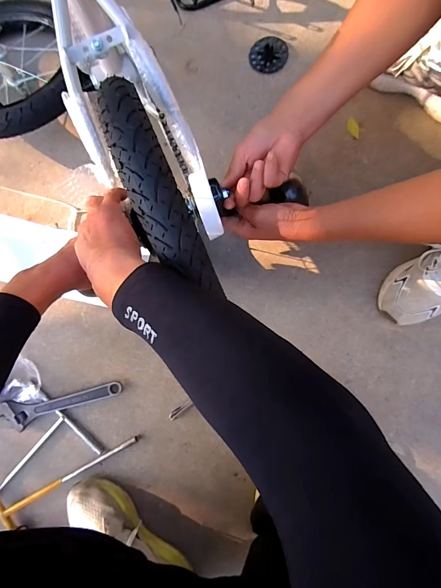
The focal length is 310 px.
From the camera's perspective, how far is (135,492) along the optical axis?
58.3 cm

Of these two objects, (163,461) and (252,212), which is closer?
(252,212)

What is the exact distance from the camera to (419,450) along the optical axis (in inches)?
22.33

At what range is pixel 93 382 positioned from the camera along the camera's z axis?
0.605 m

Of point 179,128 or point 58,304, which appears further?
point 58,304

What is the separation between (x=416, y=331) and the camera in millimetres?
575

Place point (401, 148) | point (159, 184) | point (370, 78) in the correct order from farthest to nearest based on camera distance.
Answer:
point (401, 148) → point (370, 78) → point (159, 184)

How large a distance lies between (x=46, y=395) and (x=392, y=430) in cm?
63.9

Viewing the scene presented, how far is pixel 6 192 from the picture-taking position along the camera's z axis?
2.089ft

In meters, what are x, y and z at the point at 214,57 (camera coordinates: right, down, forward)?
(-0.013, -0.486, 0.637)

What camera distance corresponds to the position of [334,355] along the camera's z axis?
22.88 inches

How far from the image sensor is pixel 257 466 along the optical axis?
17.8 centimetres

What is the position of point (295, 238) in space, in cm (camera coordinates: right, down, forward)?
(10.2, -7.6, 42.7)

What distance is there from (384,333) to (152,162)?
0.507 metres

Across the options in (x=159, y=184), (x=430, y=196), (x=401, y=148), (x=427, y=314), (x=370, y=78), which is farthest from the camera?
(x=401, y=148)

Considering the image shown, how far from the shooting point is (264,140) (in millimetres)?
401

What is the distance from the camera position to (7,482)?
586mm

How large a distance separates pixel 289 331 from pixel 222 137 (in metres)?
0.402

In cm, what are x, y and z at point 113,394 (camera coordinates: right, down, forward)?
(-20.1, 18.8, 59.0)

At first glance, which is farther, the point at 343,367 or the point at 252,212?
the point at 343,367

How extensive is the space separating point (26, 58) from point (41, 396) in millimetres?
673

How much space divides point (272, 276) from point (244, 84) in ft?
1.286

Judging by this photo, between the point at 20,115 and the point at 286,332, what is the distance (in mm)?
599
